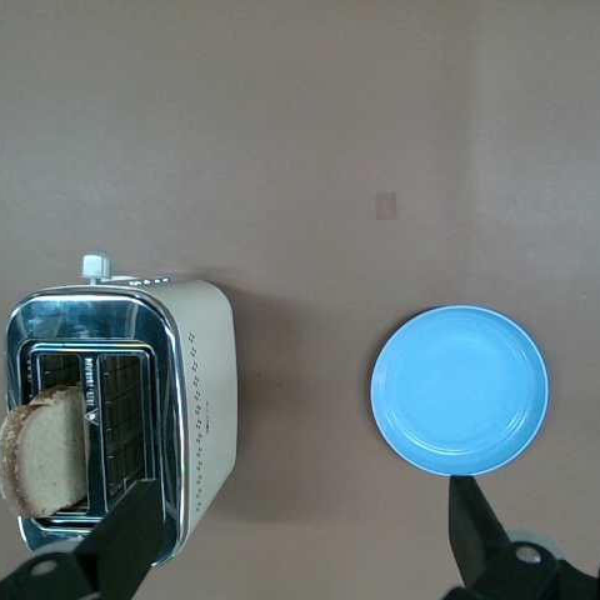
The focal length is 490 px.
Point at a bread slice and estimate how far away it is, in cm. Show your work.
Position in the image: (43, 453)
Edge pixels: (42, 394), (42, 516)
Apparent span = 516 - 394 = 122 px
Physical span ~ 9.8 cm
Distance = focal length * physical span / apparent span = 490 * 9.8 / 122 = 39.4 cm
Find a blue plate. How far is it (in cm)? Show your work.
Position in the image: (459, 375)
Edge pixels: (370, 390), (548, 390)
Apparent span = 548 - 370 = 178 px
Physical span ~ 19.8 cm
Distance = focal length * physical span / apparent span = 490 * 19.8 / 178 = 54.5 cm
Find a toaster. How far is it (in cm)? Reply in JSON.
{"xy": [145, 344], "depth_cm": 39.3}
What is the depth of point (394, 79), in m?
0.54
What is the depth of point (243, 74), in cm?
54.5
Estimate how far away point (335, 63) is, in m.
0.54
